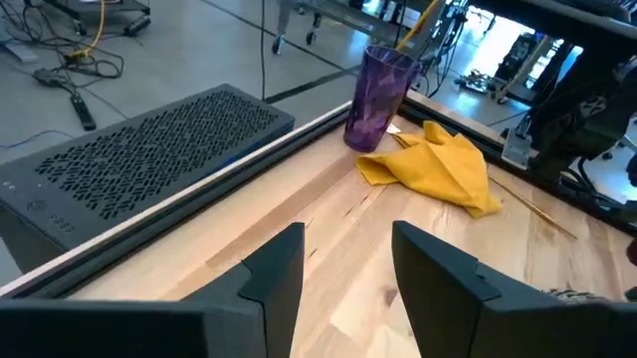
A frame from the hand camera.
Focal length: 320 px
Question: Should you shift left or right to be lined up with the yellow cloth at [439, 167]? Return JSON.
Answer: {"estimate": "right"}

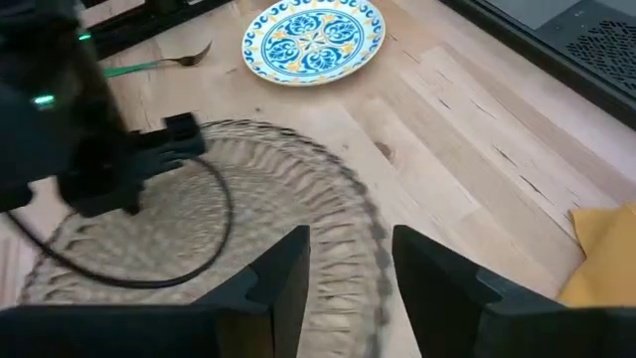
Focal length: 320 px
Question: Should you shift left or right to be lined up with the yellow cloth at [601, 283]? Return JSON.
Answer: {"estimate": "right"}

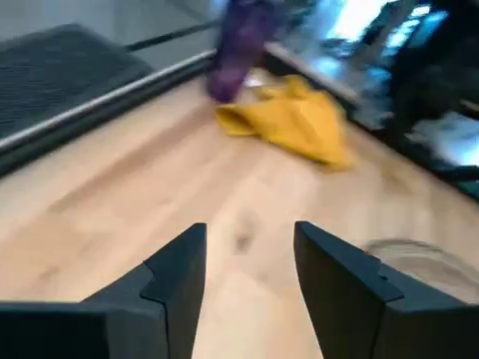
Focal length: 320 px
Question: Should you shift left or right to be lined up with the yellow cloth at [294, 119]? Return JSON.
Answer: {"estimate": "right"}

